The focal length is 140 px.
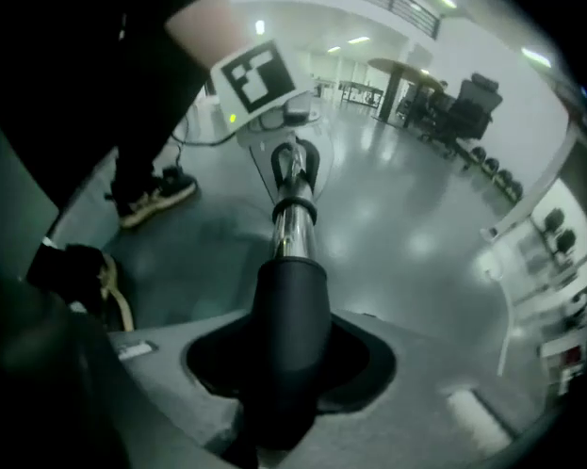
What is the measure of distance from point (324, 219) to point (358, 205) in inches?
4.79

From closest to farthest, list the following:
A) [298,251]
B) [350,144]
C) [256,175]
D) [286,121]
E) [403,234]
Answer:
[298,251] < [286,121] < [403,234] < [256,175] < [350,144]

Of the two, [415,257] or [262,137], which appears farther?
[415,257]

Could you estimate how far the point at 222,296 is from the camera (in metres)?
0.250

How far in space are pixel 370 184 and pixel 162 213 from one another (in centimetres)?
71.9

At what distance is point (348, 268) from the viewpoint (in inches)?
11.04

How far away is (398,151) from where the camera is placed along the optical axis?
705 mm

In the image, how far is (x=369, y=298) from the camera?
0.247 m

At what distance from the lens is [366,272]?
10.84 inches

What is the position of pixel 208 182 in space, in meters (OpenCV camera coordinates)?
(-0.305, -0.188, 0.450)

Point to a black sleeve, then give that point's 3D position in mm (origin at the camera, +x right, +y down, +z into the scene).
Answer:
(291,314), at (-1, 43, 71)

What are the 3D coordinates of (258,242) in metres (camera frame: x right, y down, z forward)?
(-0.080, 0.018, 0.319)

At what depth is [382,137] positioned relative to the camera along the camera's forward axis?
827 mm

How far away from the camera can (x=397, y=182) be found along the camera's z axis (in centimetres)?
47.8

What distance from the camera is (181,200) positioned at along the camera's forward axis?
15.47 inches

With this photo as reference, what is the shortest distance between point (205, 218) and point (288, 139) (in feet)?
1.061

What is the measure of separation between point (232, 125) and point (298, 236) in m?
0.125

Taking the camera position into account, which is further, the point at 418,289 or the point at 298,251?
the point at 418,289
